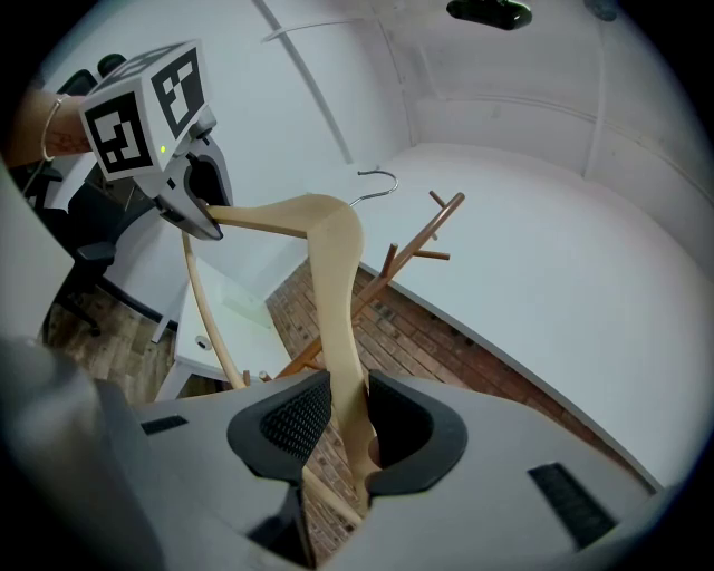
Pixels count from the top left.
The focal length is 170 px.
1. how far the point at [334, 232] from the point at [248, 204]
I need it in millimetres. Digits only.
1195
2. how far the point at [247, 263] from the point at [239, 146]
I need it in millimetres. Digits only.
780
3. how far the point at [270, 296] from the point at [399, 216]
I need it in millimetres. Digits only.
1098
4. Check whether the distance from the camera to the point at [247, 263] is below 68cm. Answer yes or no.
no
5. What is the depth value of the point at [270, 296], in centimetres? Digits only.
124.1
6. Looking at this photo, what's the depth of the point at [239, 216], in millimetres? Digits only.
140
